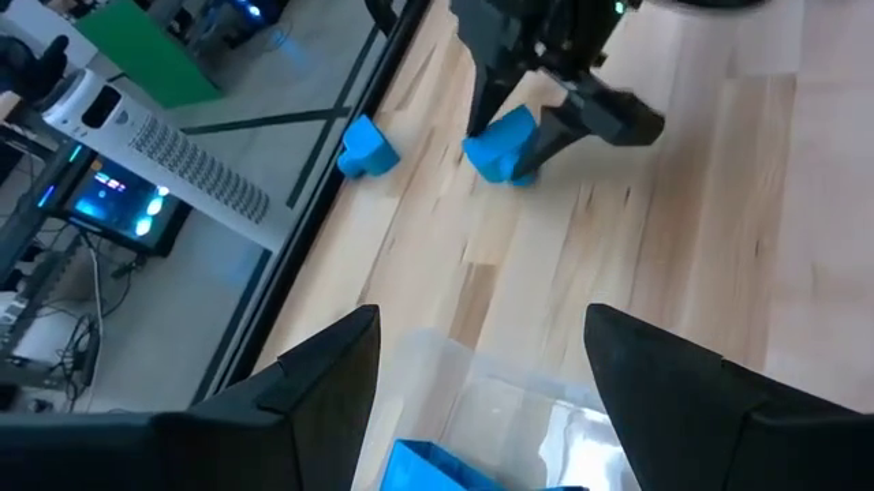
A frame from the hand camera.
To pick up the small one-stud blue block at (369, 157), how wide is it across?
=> roughly 6.0 centimeters
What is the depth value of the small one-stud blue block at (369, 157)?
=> roughly 45.5 centimeters
